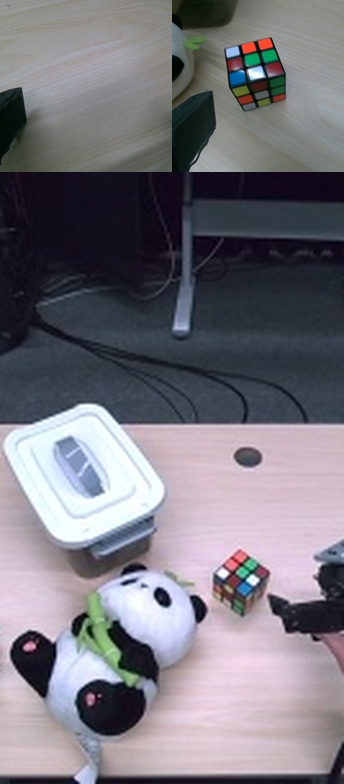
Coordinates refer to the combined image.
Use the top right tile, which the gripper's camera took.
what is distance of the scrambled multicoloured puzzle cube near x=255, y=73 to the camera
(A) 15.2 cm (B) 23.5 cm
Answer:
A
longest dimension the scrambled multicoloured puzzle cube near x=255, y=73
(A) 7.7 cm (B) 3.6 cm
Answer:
A
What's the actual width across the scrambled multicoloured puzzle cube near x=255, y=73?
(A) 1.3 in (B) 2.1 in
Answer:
B
